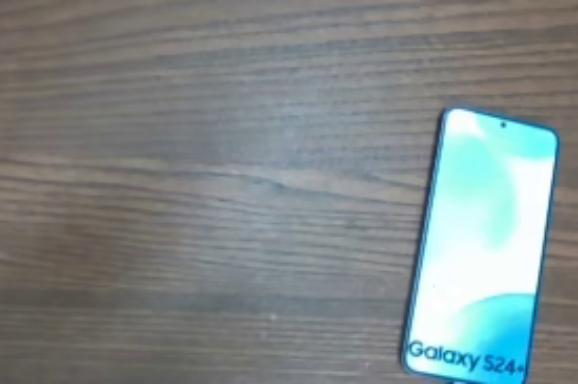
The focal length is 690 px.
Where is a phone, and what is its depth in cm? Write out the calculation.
Position in the image: (492, 171)
Endpoints: (462, 381), (502, 115)
Size in pixels = √((502 − 462)² + (381 − 115)²) = 269 px
Real size ≈ 15.7 cm
Depth = focal length × real size ÷ size in pixels = 690 × 15.7 ÷ 269 = 40.3 cm
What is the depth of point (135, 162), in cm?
38.6
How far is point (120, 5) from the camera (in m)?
0.40
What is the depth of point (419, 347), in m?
0.39
